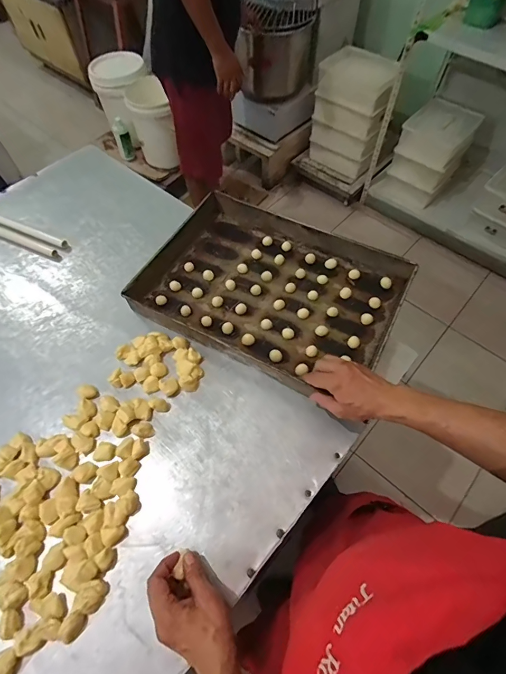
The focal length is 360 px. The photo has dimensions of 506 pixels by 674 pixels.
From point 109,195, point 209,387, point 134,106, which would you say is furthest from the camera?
point 134,106

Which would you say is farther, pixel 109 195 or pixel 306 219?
pixel 306 219

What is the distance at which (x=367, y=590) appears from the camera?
1.048 ft

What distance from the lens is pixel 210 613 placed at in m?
0.455

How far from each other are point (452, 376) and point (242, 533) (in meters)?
1.437

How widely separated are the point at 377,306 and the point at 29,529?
72.9cm

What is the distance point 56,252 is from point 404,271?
2.594 ft

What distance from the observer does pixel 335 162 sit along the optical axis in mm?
2016

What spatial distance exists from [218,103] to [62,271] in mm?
1124

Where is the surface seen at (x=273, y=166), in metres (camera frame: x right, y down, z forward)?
(0.119, -0.995, 2.129)

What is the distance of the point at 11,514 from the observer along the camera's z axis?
561 millimetres

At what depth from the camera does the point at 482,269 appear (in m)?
1.842

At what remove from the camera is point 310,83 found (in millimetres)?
1827

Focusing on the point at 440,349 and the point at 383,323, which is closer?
the point at 383,323

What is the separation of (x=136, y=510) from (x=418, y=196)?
192.1 cm

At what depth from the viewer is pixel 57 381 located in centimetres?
69.4

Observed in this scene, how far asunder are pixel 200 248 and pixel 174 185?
147.8 cm

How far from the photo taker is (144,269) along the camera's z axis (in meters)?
0.795

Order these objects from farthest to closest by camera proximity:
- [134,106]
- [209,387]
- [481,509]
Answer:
[134,106]
[481,509]
[209,387]

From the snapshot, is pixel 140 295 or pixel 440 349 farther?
pixel 440 349

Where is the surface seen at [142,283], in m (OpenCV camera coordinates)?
(-0.241, -0.117, 0.796)

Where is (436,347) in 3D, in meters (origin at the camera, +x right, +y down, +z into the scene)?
(0.853, 0.050, 1.699)

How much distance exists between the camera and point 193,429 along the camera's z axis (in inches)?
25.31
